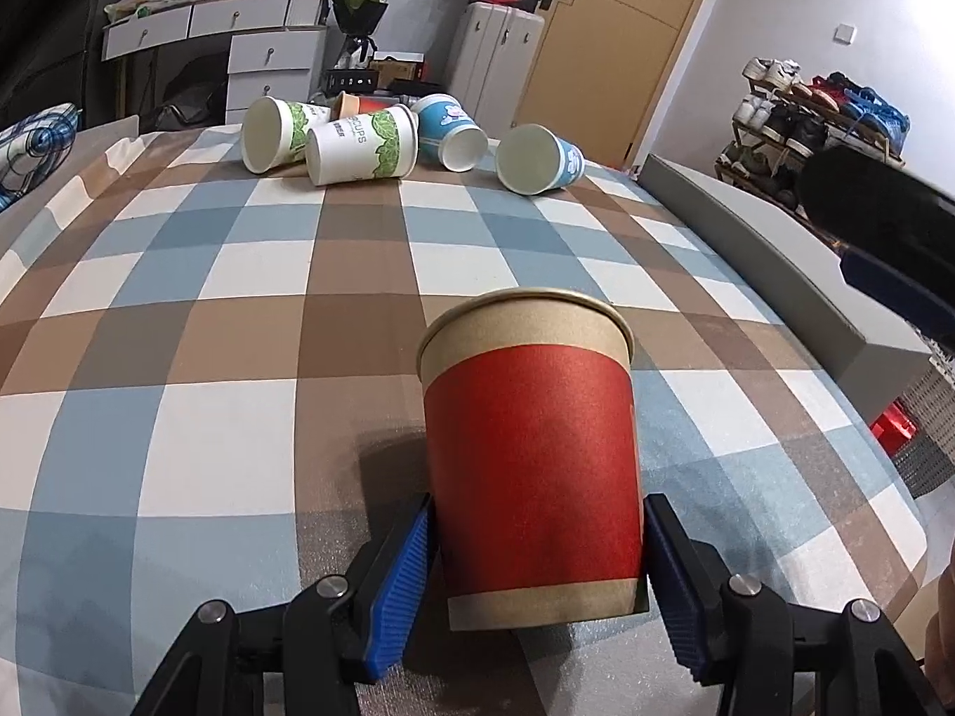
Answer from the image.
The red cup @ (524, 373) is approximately 54mm in width.
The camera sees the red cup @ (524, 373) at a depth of 105mm.
